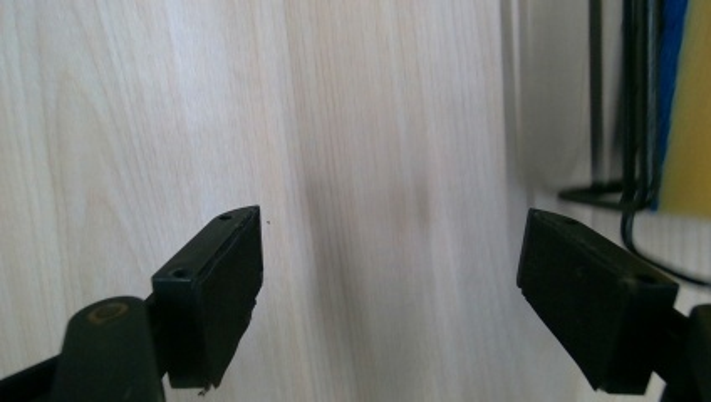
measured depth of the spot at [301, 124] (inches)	5.3
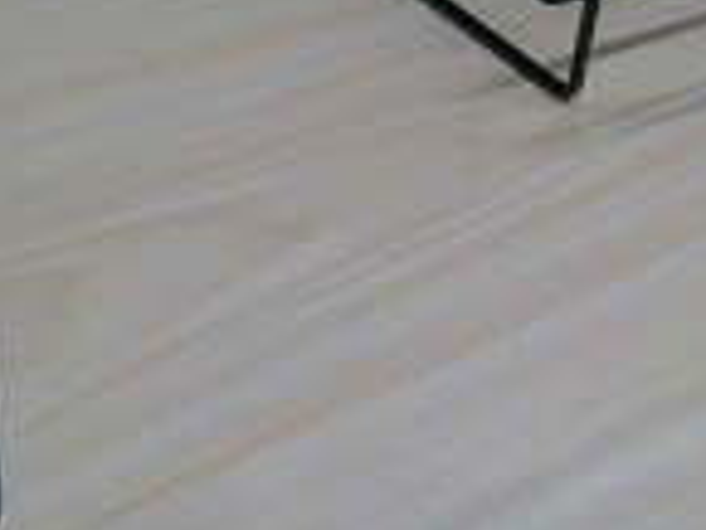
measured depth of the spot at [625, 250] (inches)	9.9
